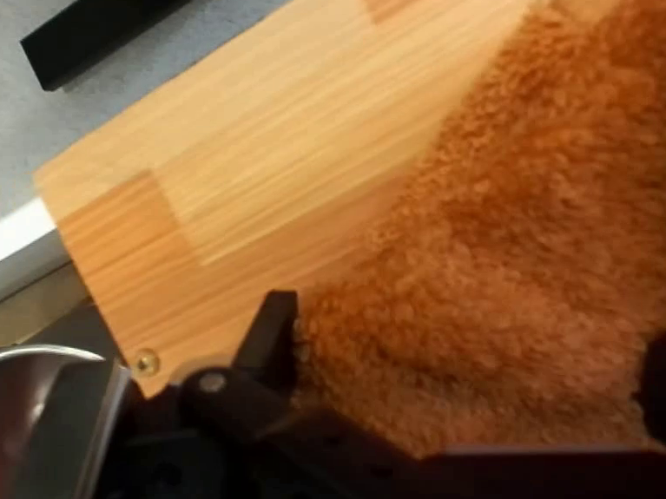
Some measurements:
measured depth of the orange towel located at [545, 272] (inches): 5.4
measured depth of the wooden tabletop located at [267, 159] (inches): 6.3
measured depth of pixel [605, 25] (inches): 5.1
measured depth of pixel [49, 36] (inches): 31.7
measured depth of pixel [108, 418] (inches): 4.0
measured depth of pixel [601, 141] (inches): 5.1
